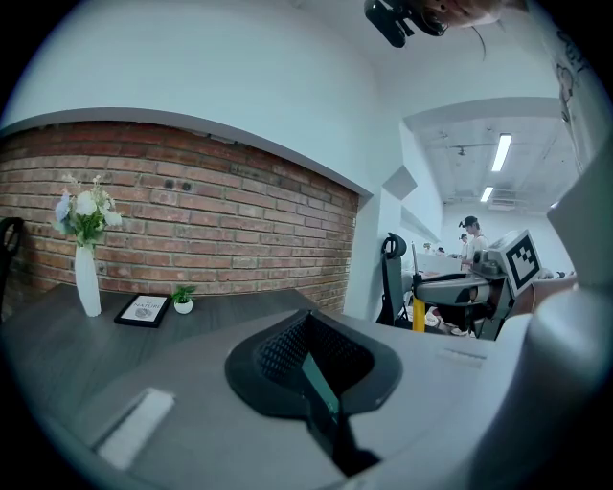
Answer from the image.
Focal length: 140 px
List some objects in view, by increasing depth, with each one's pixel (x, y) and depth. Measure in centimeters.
small potted plant: [183, 303]; 36.4 cm
black office chair: [394, 312]; 77.0 cm

